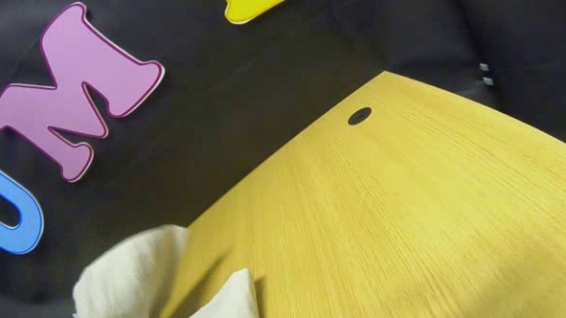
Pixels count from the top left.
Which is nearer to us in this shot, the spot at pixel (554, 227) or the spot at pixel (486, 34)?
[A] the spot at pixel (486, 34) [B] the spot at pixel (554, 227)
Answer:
B
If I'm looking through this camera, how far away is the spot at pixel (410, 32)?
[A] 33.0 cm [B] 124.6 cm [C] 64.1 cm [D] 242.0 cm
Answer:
C
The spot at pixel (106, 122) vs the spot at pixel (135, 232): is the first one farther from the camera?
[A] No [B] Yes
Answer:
A
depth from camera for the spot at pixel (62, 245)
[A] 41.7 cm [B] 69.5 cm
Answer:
B
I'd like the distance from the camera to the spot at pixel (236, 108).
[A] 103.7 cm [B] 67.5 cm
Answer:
B
